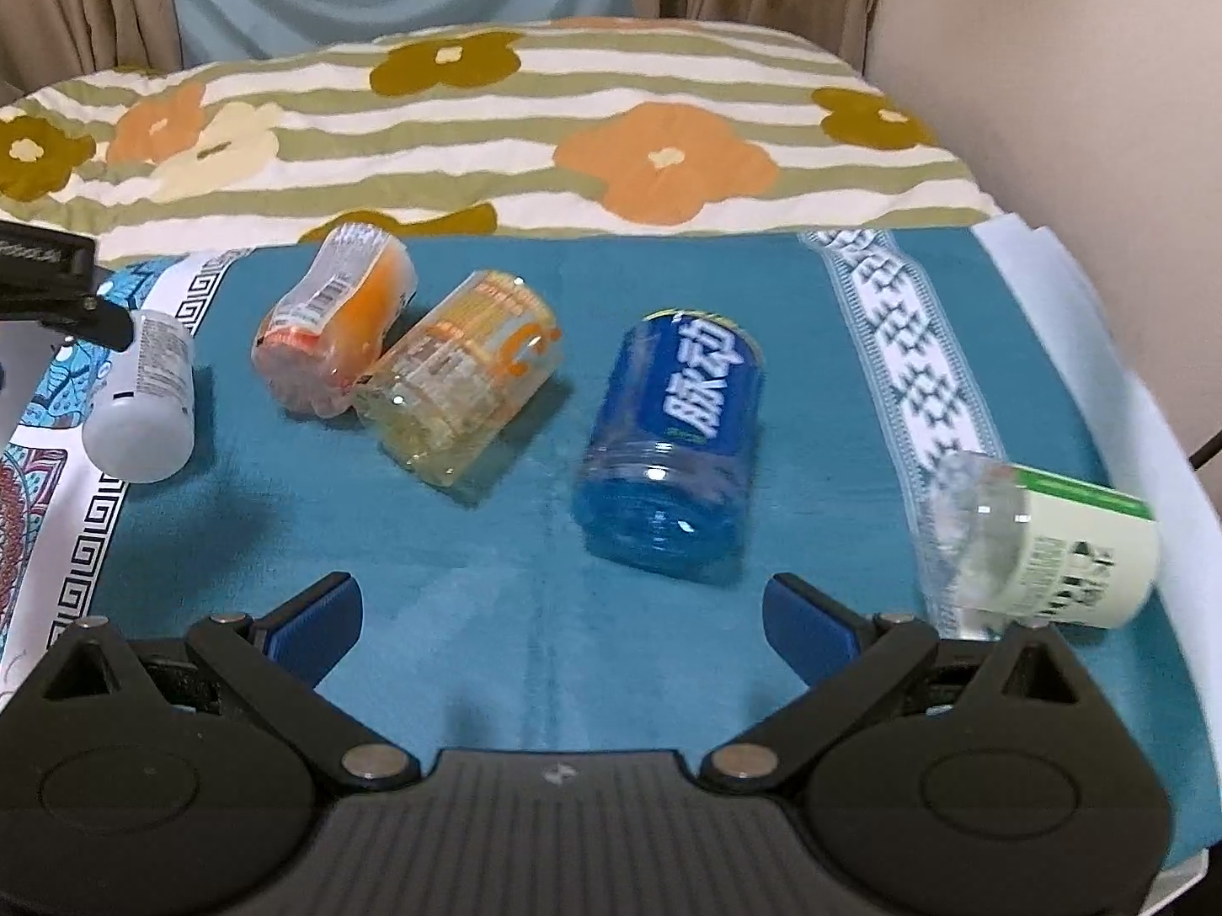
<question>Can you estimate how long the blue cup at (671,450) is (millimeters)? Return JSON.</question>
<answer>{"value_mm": 105}</answer>
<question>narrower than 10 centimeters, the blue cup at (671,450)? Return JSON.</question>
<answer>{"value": true}</answer>
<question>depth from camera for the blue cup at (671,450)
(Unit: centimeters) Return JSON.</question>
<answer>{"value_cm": 20.8}</answer>
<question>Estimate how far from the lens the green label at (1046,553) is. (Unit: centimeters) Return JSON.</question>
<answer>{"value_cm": 17.9}</answer>
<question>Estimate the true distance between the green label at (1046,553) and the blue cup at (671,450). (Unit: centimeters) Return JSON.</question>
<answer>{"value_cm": 15.3}</answer>
